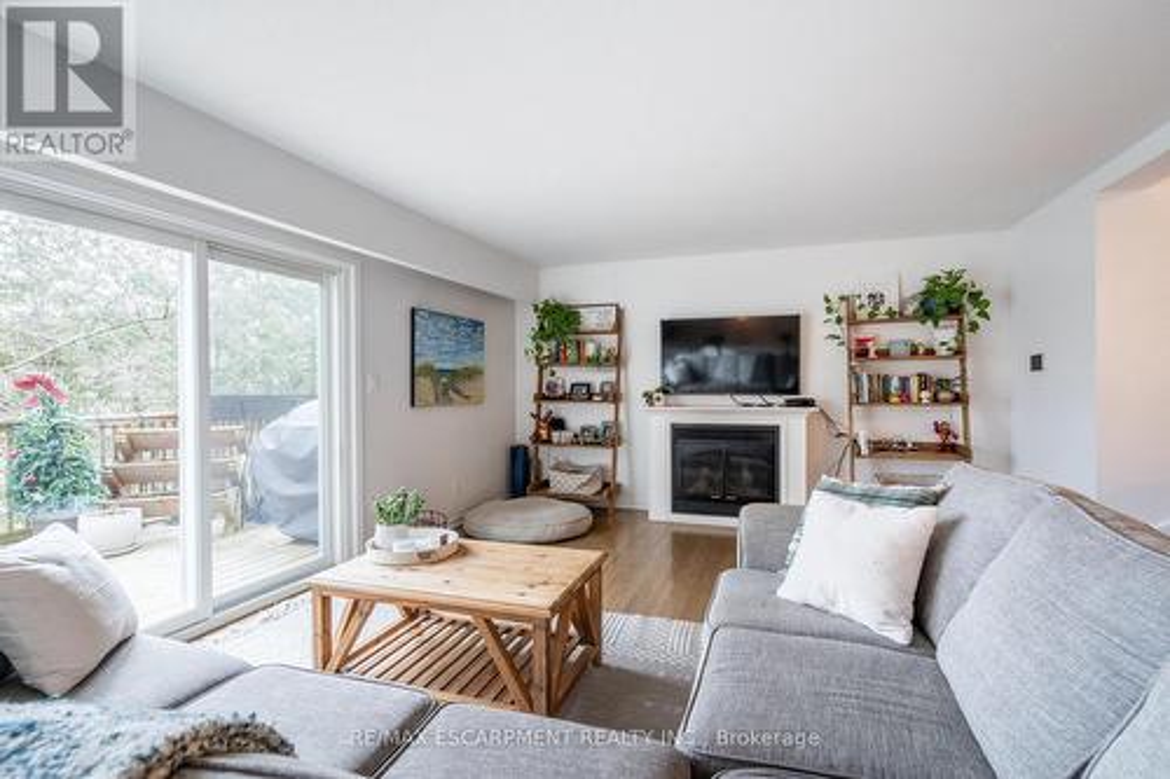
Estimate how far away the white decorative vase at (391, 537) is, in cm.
213.9
